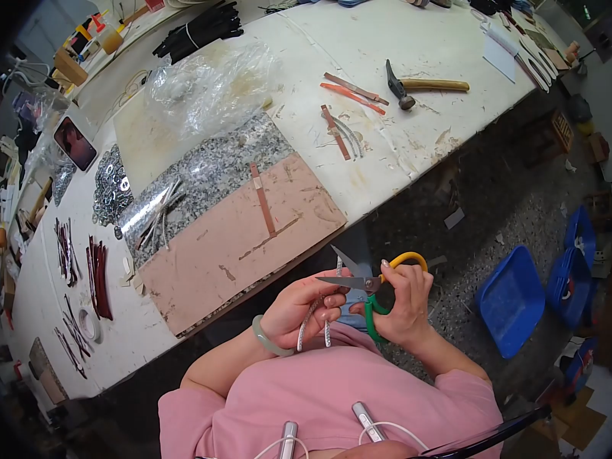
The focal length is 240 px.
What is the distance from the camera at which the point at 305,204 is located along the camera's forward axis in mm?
379

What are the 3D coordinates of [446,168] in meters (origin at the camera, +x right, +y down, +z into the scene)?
(0.661, -0.293, 0.948)

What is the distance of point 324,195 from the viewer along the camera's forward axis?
0.380 meters

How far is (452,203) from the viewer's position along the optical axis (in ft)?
3.663

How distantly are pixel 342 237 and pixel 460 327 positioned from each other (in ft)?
3.796

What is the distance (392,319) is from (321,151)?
30.9 cm

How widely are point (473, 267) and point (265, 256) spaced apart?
126.0 cm

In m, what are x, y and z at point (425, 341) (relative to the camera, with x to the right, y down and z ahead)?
(0.172, 0.165, 0.284)

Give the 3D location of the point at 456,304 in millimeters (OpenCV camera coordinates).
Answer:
(827, 424, 1075)

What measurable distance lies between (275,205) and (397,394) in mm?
319

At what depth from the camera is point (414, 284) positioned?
0.289 m

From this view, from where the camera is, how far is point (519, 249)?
0.989 meters

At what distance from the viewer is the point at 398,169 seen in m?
0.410

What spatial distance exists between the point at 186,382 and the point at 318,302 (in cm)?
25.5

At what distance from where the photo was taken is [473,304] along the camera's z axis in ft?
3.551

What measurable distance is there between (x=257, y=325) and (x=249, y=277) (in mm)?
105

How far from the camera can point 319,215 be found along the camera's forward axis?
37.7 centimetres

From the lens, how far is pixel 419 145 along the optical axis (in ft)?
1.363
